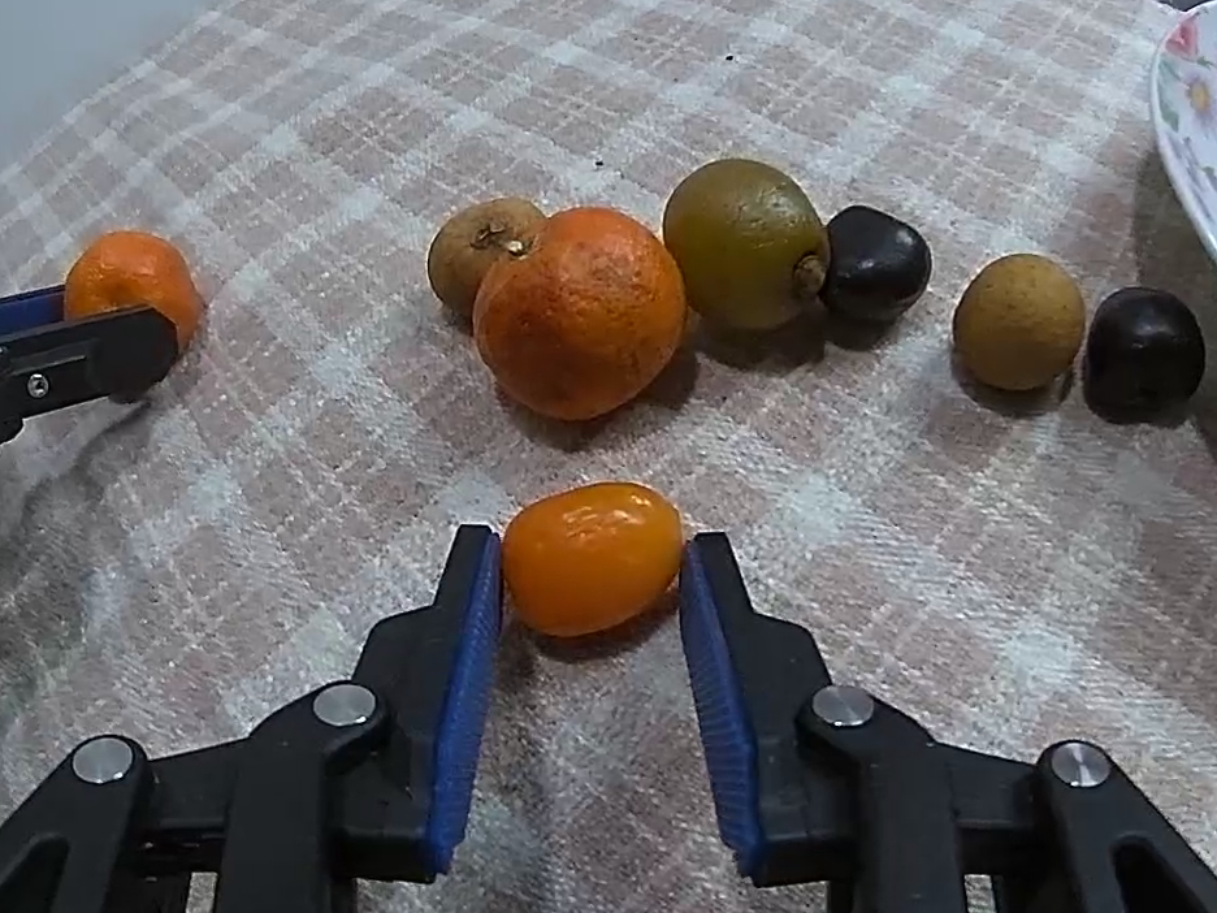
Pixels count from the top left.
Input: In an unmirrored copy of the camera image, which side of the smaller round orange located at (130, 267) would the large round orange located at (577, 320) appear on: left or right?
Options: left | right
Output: right
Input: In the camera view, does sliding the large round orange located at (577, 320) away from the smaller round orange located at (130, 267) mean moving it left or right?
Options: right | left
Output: right
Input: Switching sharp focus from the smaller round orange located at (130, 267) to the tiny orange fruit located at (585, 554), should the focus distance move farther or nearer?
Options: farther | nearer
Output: nearer
